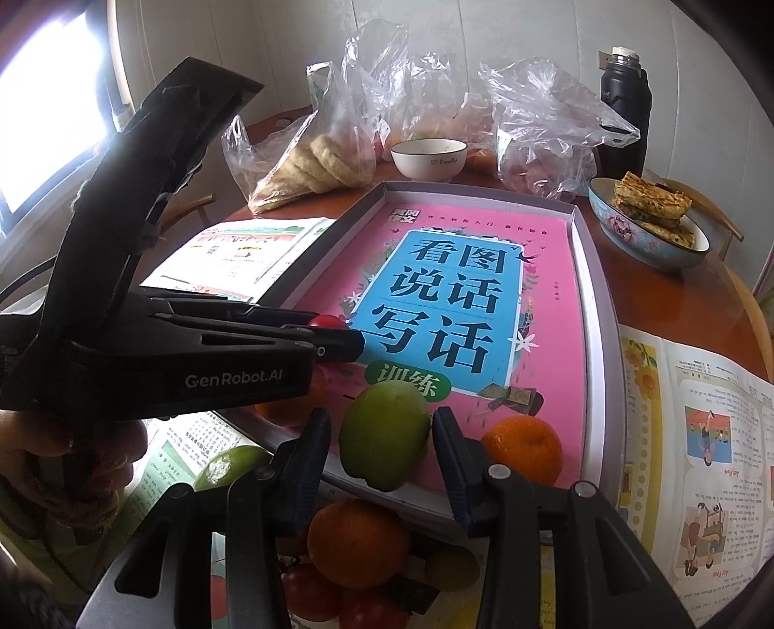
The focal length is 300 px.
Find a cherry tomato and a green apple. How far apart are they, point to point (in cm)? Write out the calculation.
Cherry tomato: at (313, 588), depth: about 8.9 cm
Green apple: at (385, 426), depth: about 11.3 cm
Difference in the image plane: about 7.7 cm
Depth difference = 11.3 - 8.9 = 2.4 cm
Straight-line distance = sqrt(difference in the image plane^2 + depth difference^2) = sqrt(7.7^2 + 2.4^2) = 8.1 cm
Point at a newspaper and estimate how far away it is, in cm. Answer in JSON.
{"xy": [235, 261], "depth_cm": 32.6}
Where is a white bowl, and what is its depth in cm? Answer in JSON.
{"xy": [420, 160], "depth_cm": 34.7}
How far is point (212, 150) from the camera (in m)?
0.841
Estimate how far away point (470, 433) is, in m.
0.143
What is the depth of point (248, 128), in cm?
76.9
